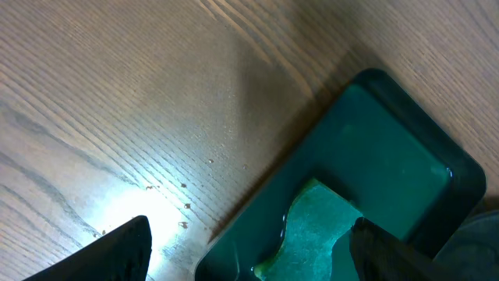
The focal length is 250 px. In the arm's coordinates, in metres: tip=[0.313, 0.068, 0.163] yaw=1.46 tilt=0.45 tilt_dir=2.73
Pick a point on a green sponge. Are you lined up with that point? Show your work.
Green sponge: pixel (323, 215)
Spot straight below the gripper: (226, 168)
Error right in the image ≈ 0.094 m
Error up in the image ≈ -0.044 m
Image right, in the arm's axes = (cos(yaw), sin(yaw)) = (cos(1.46), sin(1.46)) = (0.111, 0.994)
Image up, in the arm's axes = (-sin(yaw), cos(yaw)) = (-0.994, 0.111)
Move = error right × image right + error up × image up = 0.094 × (0.111, 0.994) + (-0.044) × (-0.994, 0.111) = (0.054, 0.089) m
New position = tip + move = (0.313, 0.068) + (0.054, 0.089) = (0.367, 0.157) m
Distance to move = √(0.054² + 0.089²) = 0.104 m
Lined up (within 0.02 m)? 0.104 ≥ 0.02, so no
